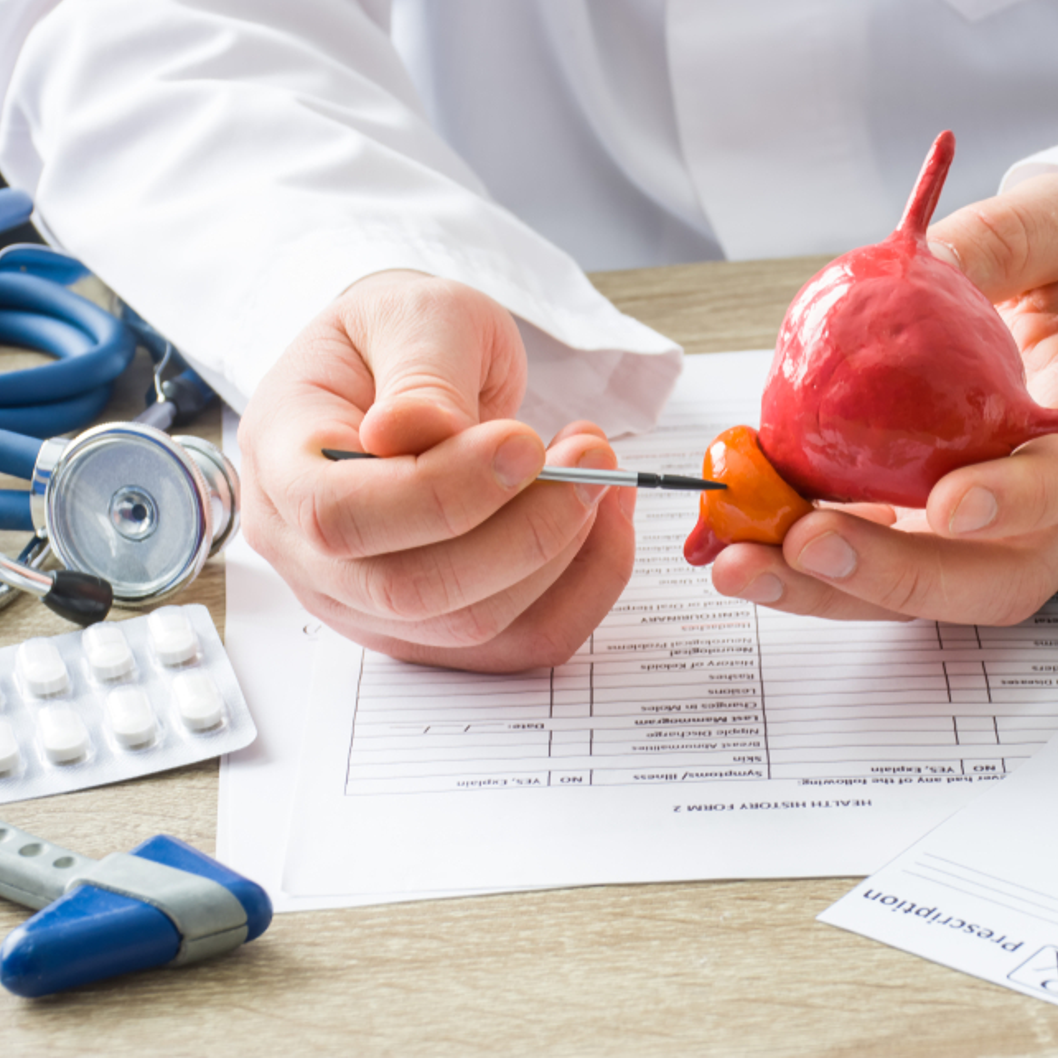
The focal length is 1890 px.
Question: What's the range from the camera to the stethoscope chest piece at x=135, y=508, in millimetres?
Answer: 553

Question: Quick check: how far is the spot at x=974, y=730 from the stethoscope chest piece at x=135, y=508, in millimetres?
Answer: 254

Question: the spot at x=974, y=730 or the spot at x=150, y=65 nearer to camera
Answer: spot at x=974, y=730

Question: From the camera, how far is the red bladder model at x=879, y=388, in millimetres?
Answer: 433

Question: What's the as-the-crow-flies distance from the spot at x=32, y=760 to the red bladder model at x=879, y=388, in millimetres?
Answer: 232

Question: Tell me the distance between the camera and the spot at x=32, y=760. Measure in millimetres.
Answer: 474

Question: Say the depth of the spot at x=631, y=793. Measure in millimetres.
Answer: 465

